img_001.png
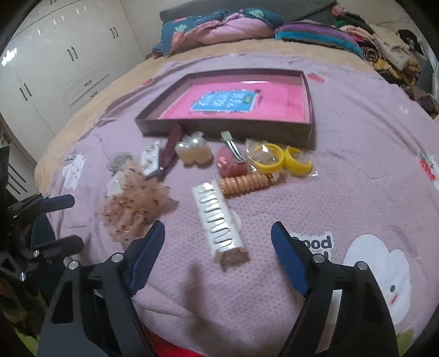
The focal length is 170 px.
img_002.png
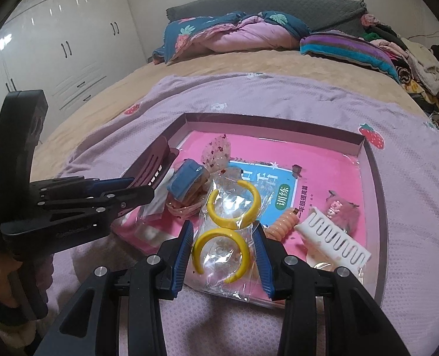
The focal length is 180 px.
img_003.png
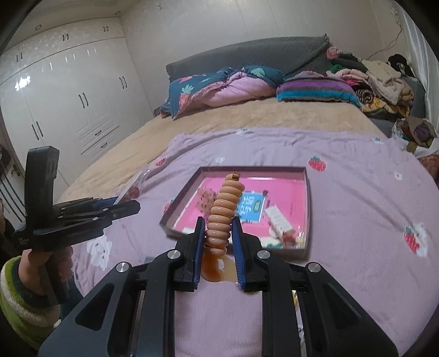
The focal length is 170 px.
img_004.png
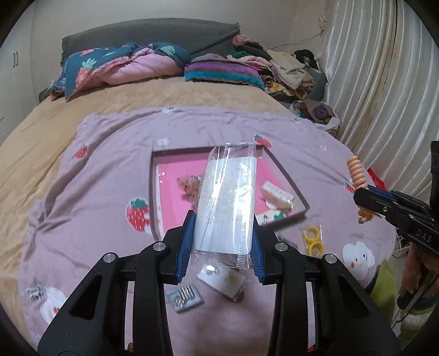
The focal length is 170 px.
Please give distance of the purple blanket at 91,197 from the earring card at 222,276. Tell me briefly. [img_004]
Close to 0.299 m.
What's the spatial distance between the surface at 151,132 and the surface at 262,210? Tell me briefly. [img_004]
I get 0.382 m.
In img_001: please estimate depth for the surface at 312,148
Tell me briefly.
0.197 m.
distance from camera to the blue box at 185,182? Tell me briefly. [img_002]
Its depth is about 0.180 m.
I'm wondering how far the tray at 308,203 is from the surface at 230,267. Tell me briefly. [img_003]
0.265 m or so.
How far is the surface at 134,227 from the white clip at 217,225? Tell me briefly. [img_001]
They're about 0.096 m apart.
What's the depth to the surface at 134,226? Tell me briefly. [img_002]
0.202 m, roughly.
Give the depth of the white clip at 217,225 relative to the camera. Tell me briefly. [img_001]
It's 0.138 m away.
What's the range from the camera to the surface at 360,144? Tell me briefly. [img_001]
Depth: 0.179 m.
